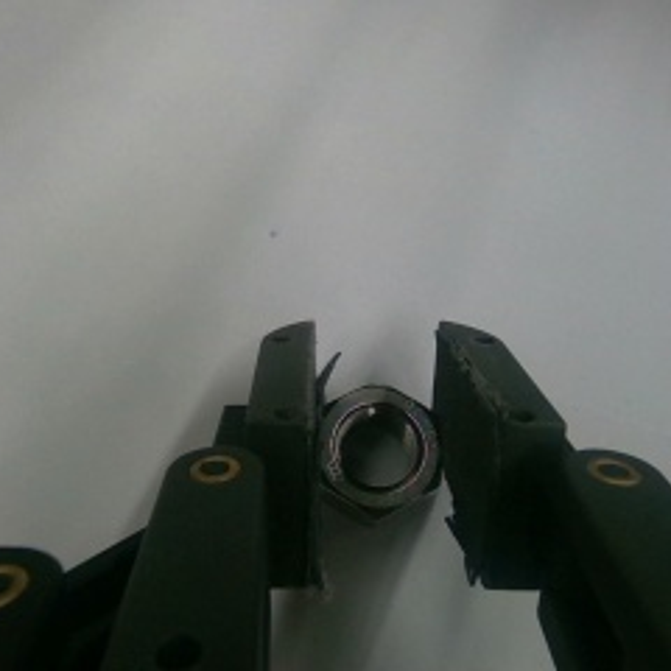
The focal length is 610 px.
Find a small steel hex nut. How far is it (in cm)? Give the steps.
Pixel: (376, 412)
Edges: (373, 386), (384, 517)
Apparent size = √((384 − 373)² + (517 − 386)²) = 131 px
Physical size ≈ 1.9 cm
Distance from the camera = focal length × physical size / apparent size = 610 × 1.9 / 131 = 8.8 cm
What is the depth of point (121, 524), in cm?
10.4
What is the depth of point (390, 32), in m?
0.160
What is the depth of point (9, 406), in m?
0.109
